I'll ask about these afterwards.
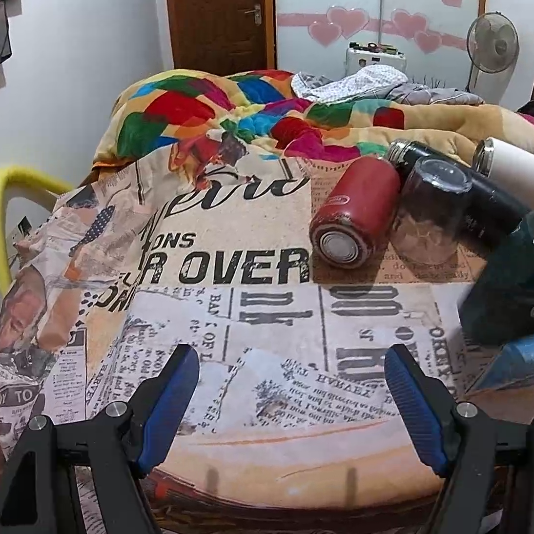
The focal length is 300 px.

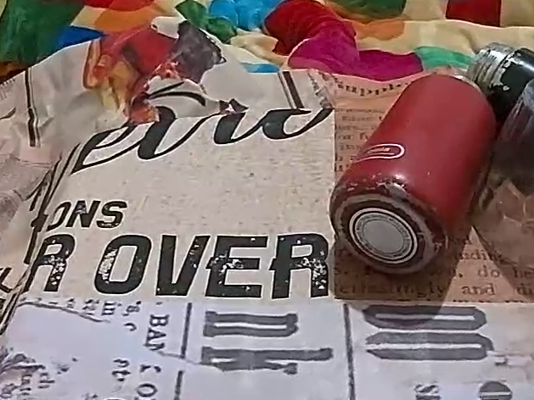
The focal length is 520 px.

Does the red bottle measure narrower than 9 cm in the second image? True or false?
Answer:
True
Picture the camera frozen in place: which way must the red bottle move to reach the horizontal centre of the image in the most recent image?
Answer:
Left
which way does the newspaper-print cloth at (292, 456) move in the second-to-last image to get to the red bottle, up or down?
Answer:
Up
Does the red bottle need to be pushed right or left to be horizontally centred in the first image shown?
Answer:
Left
